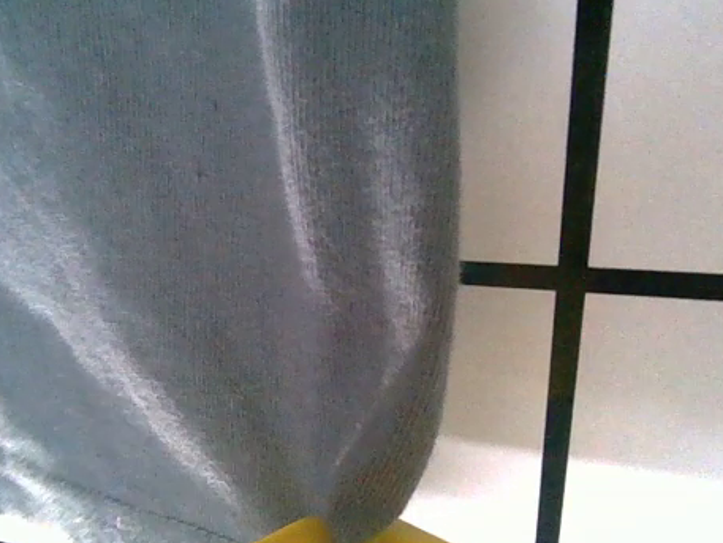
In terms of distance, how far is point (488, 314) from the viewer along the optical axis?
0.098 metres

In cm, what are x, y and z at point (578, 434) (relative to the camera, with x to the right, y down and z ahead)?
(3.5, 2.7, 10.2)

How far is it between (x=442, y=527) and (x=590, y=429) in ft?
0.124

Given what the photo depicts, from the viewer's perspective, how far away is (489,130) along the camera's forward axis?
0.086 meters

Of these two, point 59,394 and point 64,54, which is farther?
point 59,394

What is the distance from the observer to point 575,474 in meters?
0.105

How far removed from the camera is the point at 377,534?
0.265 ft

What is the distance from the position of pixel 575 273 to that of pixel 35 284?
0.097 m

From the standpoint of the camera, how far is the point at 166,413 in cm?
11.4

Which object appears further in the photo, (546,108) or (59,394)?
(59,394)

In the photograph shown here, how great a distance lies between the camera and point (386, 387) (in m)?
0.097

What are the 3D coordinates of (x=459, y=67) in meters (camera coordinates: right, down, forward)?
(0.013, -0.026, 0.084)

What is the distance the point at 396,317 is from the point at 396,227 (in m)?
0.014

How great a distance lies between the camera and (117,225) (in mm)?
105

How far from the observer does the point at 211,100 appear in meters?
0.093

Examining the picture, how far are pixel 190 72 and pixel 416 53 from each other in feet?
0.111

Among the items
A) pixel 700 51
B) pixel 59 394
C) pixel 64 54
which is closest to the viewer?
pixel 700 51

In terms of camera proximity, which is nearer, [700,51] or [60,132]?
[700,51]

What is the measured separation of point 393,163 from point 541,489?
0.064 metres

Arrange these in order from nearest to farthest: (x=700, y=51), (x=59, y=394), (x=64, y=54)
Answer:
1. (x=700, y=51)
2. (x=64, y=54)
3. (x=59, y=394)

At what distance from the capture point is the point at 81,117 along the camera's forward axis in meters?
0.099

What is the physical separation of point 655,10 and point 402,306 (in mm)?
48

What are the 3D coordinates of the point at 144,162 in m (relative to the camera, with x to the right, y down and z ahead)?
(-0.035, -0.017, 0.099)
